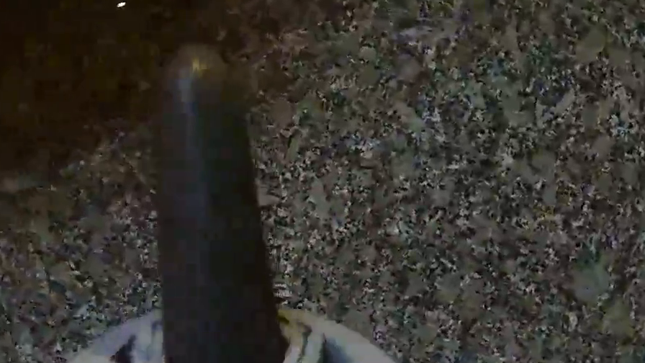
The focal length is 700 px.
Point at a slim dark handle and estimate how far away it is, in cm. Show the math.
Location: (220, 325)
Opposite edges: (163, 329), (276, 310)
Span in the image = sqrt((276 - 163)**2 + (329 - 310)**2) = 115 px
Actual span ~ 1.7 cm
Distance = focal length * actual span / span in the image = 700 * 1.7 / 115 = 10.3 cm
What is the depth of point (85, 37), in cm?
52.0
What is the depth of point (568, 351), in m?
0.49
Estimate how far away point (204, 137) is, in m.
0.11
